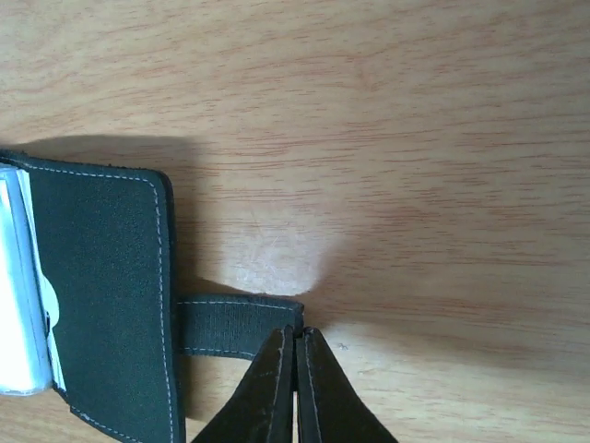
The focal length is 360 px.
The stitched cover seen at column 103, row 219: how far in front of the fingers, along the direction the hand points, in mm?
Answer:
approx. 28 millimetres
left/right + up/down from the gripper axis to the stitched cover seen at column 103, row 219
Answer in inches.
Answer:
left 2.3 inches, then up 0.9 inches
